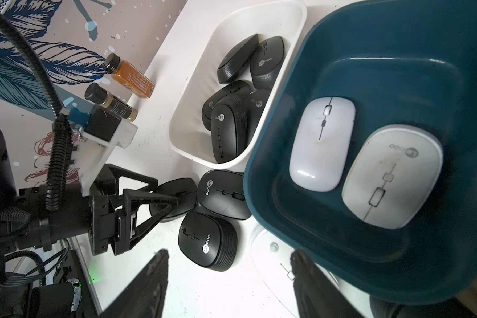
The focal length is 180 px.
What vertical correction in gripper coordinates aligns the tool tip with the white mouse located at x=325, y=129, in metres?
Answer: 0.022 metres up.
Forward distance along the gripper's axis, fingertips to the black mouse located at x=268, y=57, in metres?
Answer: Approximately 0.244 metres.
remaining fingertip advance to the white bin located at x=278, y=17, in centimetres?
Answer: Approximately 27.1 centimetres.
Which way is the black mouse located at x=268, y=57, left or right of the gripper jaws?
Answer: Right.
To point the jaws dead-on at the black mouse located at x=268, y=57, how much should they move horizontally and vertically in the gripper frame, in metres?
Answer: 0.055 metres to the right, 0.091 metres up.
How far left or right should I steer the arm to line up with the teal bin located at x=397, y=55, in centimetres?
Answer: 19.4 centimetres to the right.
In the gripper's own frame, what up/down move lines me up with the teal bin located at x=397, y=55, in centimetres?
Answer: 9.3 centimetres up.
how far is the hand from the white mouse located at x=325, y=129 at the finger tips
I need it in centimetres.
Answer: Approximately 17.2 centimetres.
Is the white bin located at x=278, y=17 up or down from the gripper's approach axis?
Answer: Up.
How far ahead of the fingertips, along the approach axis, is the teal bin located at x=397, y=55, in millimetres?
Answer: Approximately 174 millimetres.
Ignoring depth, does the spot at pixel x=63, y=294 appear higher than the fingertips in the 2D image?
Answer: No.
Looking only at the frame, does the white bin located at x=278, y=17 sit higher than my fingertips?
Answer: Yes.
